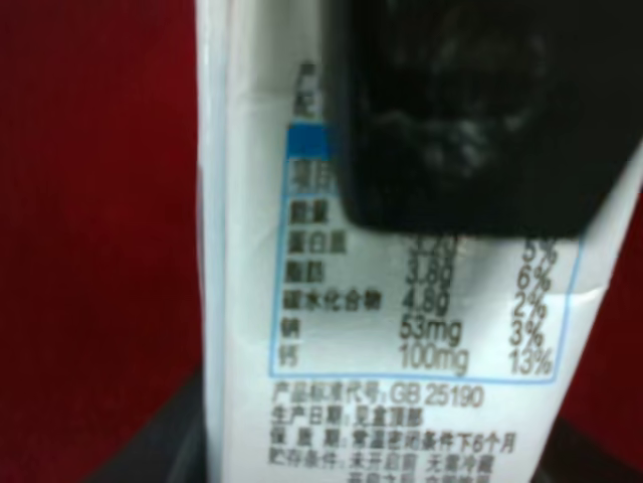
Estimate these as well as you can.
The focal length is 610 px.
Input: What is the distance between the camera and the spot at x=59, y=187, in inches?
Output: 15.9 in
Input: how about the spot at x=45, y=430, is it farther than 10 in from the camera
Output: yes
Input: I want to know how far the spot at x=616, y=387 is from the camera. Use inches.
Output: 12.1 in
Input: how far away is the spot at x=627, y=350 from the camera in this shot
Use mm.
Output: 307 mm
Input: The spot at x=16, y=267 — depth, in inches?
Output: 15.9 in
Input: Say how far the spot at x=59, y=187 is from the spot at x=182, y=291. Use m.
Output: 0.114 m
